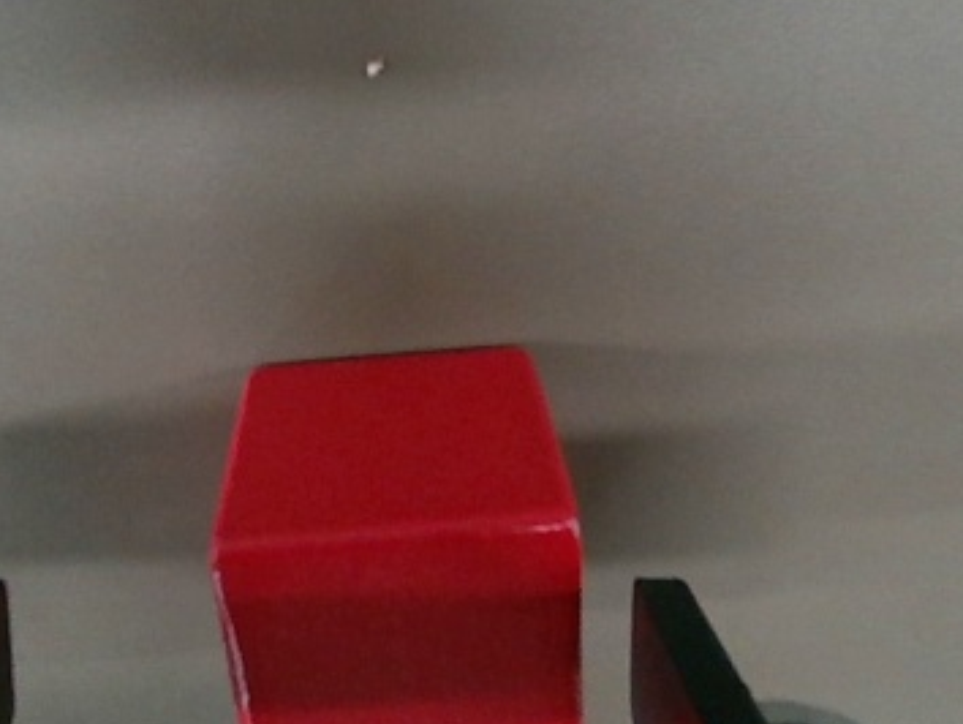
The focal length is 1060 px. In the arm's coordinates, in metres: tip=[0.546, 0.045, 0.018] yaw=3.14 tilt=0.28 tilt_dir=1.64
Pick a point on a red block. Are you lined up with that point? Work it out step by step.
Red block: pixel (395, 548)
Where the gripper would land: (323, 604)
Offset right in the picture ~ 0.011 m
Offset up in the picture ~ 0.026 m
Picture right, in the arm's axes = (cos(yaw), sin(yaw)) = (cos(3.14), sin(3.14)) = (-1.000, 0.002)
Picture up, in the arm's axes = (-sin(yaw), cos(yaw)) = (-0.002, -1.000)
Move = offset right * picture right + offset up * picture up = 0.011 * (-1.000, 0.002) + 0.026 * (-0.002, -1.000) = (-0.011, -0.026) m
Goal = tip + move = (0.546, 0.045) + (-0.011, -0.026) = (0.535, 0.019) m
Length of the move = sqrt((-0.011)**2 + (-0.026)**2) = 0.028 m
Lined up (within 0.02 m)? 0.028 >= 0.02, so no
